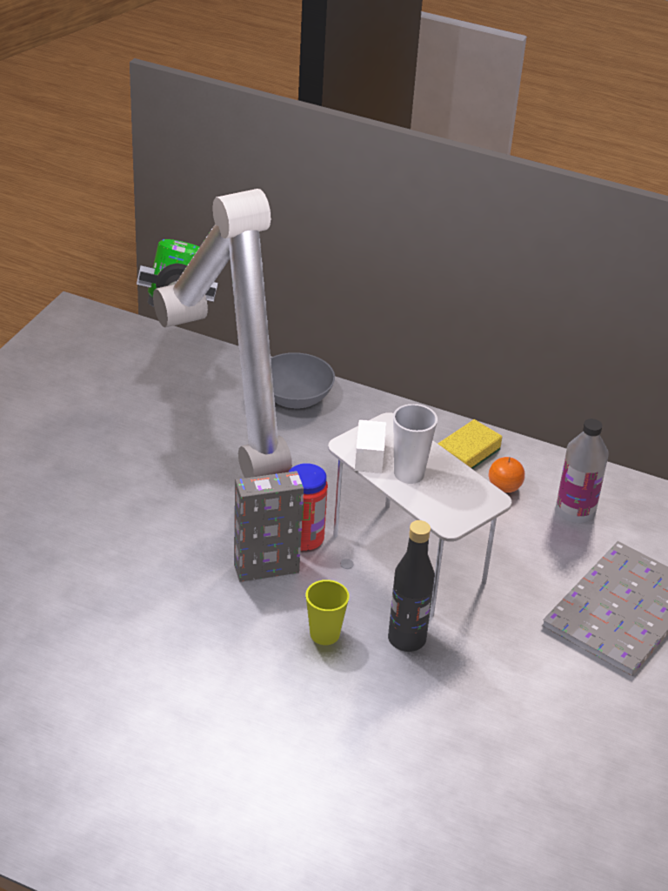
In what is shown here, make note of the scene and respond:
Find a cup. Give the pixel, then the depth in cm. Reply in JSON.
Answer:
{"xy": [326, 610], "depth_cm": 227.5}

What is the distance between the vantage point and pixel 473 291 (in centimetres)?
299.7

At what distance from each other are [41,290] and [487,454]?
1.90 metres

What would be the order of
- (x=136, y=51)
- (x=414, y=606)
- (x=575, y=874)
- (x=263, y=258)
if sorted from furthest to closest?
(x=136, y=51) → (x=263, y=258) → (x=414, y=606) → (x=575, y=874)

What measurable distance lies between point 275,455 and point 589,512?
1.791 feet

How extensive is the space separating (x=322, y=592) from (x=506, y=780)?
40.3 centimetres

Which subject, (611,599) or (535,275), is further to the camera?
(535,275)

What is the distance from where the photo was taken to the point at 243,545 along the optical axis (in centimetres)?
238.2

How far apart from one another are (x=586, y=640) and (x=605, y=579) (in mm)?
144

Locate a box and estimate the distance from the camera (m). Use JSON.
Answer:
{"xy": [370, 446], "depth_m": 2.343}

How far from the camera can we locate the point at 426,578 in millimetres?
2247

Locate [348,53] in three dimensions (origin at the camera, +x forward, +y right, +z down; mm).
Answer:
(3354, 32, -862)

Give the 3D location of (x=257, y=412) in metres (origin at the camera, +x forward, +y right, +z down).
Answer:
(2.416, -0.122, -0.053)

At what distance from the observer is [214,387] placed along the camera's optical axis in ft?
9.25

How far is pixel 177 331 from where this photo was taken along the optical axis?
2.95m

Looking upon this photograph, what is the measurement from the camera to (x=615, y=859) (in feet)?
6.76

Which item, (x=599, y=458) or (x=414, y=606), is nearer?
(x=414, y=606)

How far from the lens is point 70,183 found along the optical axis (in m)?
4.64

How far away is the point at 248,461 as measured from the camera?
2.45m
